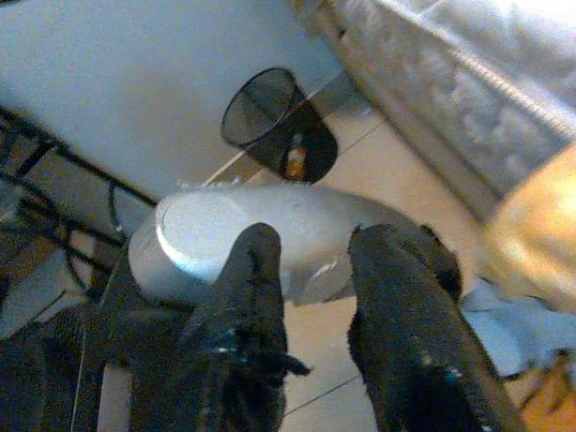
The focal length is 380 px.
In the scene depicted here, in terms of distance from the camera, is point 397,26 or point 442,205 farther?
point 442,205

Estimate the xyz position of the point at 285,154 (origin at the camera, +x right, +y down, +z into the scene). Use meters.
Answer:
(-0.008, -0.180, 1.099)

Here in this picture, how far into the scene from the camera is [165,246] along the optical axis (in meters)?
0.208

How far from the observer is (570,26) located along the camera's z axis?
0.216 meters

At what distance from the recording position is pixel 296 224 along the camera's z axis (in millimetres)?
256

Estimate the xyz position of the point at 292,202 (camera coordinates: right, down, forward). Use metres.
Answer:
(0.003, -0.009, 0.268)

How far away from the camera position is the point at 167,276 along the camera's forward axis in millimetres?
211

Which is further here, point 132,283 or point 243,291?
point 132,283

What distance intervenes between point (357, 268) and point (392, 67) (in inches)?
21.71

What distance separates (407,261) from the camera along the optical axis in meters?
0.076

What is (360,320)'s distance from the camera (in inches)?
3.15

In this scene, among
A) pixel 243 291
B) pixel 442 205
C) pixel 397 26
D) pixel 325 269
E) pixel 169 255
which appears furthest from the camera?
pixel 442 205

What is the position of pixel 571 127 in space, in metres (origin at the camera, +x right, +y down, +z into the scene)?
(0.189, -0.059, 0.250)

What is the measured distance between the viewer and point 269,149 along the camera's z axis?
1.076 metres

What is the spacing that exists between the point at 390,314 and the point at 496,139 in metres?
0.378

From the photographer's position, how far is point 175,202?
22.8 centimetres

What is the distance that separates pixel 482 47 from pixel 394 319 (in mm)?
313

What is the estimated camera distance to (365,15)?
52.3 cm

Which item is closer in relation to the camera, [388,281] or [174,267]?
[388,281]

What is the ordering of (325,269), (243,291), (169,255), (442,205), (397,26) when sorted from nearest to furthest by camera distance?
(243,291)
(169,255)
(325,269)
(397,26)
(442,205)

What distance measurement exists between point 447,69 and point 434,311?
387mm

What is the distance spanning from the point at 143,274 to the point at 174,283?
0.020 meters
